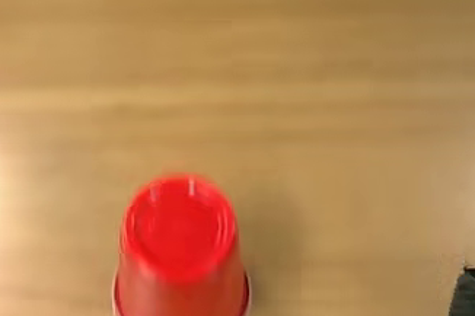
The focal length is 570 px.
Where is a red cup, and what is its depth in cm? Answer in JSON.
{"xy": [179, 286], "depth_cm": 29.5}
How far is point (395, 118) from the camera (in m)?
0.47
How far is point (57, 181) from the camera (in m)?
0.44
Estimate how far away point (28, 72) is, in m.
0.51
